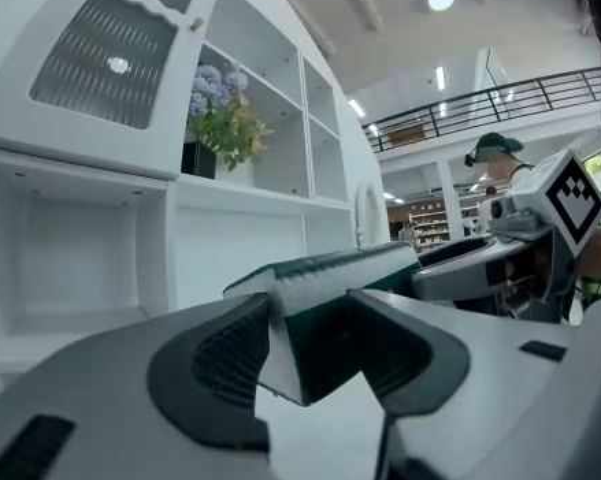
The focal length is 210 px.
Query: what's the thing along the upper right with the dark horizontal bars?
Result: it's a black railing on the upper level.
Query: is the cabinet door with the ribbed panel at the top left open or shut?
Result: it looks like it's open.
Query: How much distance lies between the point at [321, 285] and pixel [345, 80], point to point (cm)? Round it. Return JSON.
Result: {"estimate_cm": 580}
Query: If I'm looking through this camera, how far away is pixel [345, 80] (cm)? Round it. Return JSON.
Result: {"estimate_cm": 414}
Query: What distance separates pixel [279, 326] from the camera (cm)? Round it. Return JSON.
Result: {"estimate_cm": 10}
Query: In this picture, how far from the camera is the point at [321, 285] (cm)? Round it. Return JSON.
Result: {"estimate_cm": 11}
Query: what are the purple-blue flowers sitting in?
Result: a black pot
